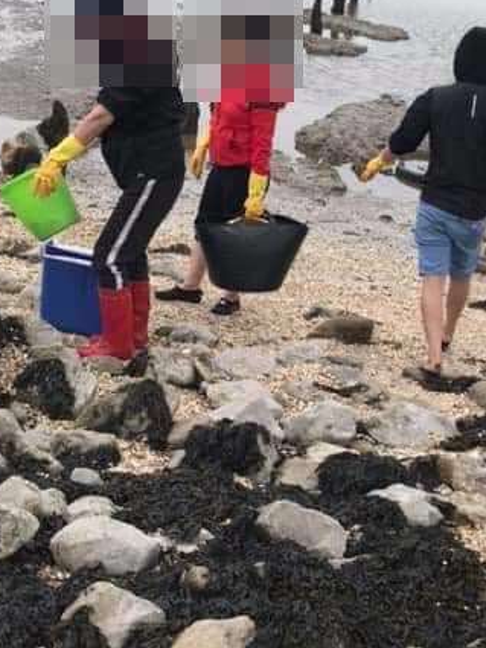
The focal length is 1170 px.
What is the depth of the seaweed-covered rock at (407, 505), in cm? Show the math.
Edges: (389, 485), (438, 525)
Actual span ~ 24.0 cm
Span in pixels = sqrt((438 - 389)**2 + (525 - 485)**2) = 63 px
Distance = focal length * actual span / span in pixels = 1170 * 24.0 / 63 = 445.7 cm
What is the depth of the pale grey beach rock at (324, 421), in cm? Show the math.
Edges: (283, 426), (356, 423)
Actual span ~ 32.6 cm
Span in pixels = sqrt((356 - 283)**2 + (426 - 423)**2) = 73 px
Distance = focal length * actual span / span in pixels = 1170 * 32.6 / 73 = 522.5 cm
